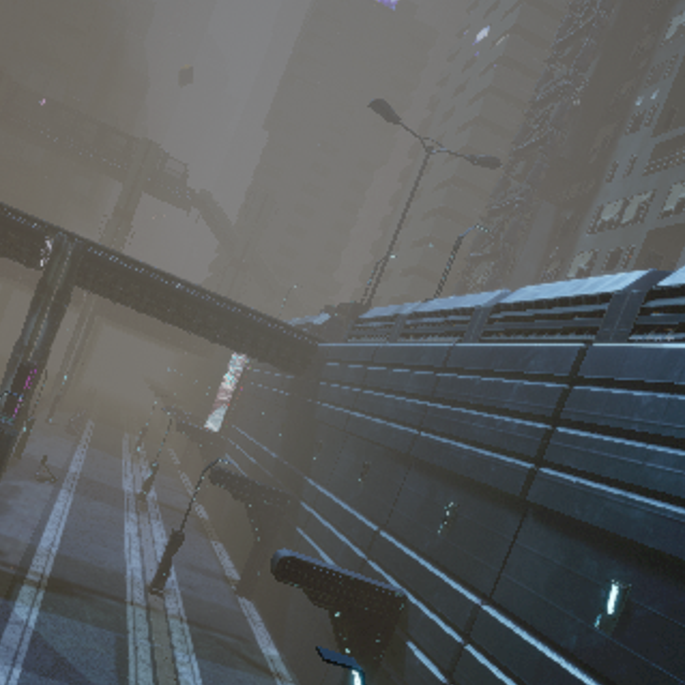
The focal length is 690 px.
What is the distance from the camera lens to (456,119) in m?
75.4

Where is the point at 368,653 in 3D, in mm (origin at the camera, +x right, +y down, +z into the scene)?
(607, 8065, 17123)

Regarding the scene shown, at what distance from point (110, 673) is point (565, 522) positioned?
39.3 feet

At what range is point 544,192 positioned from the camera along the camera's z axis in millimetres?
52136

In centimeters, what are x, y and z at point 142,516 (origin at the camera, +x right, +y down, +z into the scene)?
(-1089, 949, 3519)

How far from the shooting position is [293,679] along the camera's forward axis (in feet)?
71.0

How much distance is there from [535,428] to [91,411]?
67082 millimetres

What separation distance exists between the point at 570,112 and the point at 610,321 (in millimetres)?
37215

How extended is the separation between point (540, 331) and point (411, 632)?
8278mm

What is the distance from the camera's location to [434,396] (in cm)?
2096

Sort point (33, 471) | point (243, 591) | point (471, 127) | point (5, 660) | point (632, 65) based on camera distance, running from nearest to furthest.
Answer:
point (5, 660), point (243, 591), point (33, 471), point (632, 65), point (471, 127)

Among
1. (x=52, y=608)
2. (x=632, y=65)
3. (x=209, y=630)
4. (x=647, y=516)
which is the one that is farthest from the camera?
(x=632, y=65)

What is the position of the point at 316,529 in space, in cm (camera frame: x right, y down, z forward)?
(-106, 701, 2493)

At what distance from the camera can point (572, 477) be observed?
14.2 meters

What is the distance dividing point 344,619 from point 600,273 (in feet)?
100

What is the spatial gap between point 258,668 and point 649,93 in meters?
40.3

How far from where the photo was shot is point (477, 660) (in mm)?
14142

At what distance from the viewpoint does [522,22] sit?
71564mm

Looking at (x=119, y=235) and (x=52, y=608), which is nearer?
(x=52, y=608)

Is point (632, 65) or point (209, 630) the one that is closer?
point (209, 630)

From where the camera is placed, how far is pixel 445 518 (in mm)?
17762

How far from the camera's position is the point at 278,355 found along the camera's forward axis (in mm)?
34189

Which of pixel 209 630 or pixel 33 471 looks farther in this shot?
pixel 33 471
